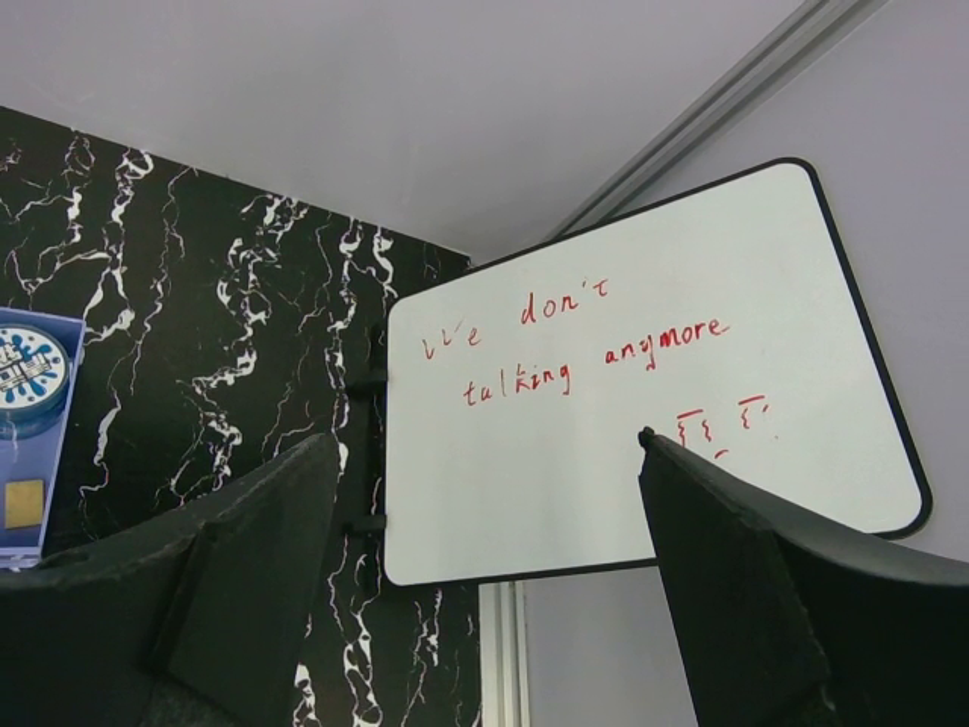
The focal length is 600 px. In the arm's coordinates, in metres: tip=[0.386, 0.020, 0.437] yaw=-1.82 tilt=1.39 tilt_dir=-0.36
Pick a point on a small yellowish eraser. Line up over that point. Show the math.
Small yellowish eraser: pixel (24, 492)
Where the gripper would land: (222, 607)
Offset right in the image ≈ -0.150 m
Offset up in the image ≈ 0.068 m
Image right, in the arm's axes = (cos(yaw), sin(yaw)) = (cos(-1.82), sin(-1.82)) = (-0.247, -0.969)
Image up, in the arm's axes = (-sin(yaw), cos(yaw)) = (0.969, -0.247)
Move = offset right × image right + offset up × image up = -0.150 × (-0.247, -0.969) + 0.068 × (0.969, -0.247) = (0.103, 0.129) m
Goal = tip + move = (0.386, 0.020) + (0.103, 0.129) = (0.489, 0.149) m
Distance to move = √(0.103² + 0.129²) = 0.165 m
Lined up before the move (within 0.02 m)? 0.165 ≥ 0.02, so no
